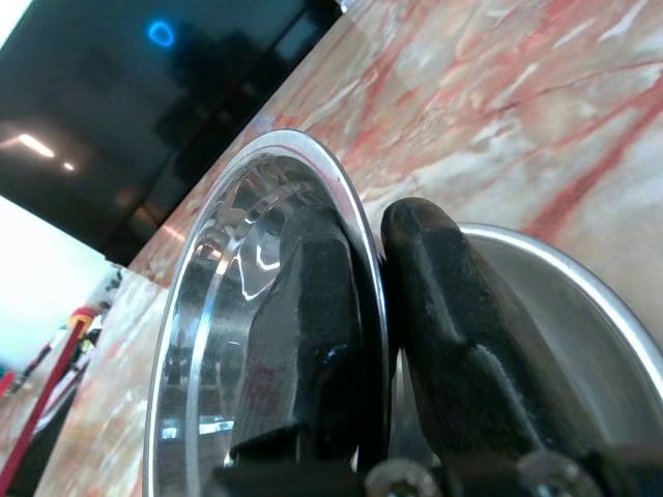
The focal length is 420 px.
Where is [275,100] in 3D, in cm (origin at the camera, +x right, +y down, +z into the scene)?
(-9.2, -23.4, 68.4)

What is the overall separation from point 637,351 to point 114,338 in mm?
651

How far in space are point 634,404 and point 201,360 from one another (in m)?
0.150

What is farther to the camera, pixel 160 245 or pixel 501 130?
pixel 160 245

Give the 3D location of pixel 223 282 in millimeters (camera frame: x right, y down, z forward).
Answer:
(-47, 17, 180)

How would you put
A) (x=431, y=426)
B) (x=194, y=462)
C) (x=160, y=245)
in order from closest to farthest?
(x=431, y=426) → (x=194, y=462) → (x=160, y=245)

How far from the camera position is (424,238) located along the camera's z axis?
73mm

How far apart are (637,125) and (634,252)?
0.069m

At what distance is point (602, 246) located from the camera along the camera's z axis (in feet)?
0.495

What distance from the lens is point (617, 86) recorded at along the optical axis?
19.5cm

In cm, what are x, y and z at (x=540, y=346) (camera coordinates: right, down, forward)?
(3.1, 1.5, 6.1)

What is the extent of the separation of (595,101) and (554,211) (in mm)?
66

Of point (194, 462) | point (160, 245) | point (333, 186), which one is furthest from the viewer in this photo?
point (160, 245)

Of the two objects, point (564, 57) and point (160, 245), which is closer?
point (564, 57)

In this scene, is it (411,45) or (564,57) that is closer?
(564,57)

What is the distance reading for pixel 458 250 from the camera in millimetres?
70

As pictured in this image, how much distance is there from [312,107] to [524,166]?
37.5 centimetres

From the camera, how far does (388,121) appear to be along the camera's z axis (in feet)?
1.160

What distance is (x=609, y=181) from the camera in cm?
16.9

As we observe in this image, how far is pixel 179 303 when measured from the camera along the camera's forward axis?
179 mm

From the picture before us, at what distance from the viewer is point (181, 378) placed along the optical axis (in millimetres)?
174

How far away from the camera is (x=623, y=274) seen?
0.446ft

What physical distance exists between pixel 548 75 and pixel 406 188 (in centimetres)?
10.3
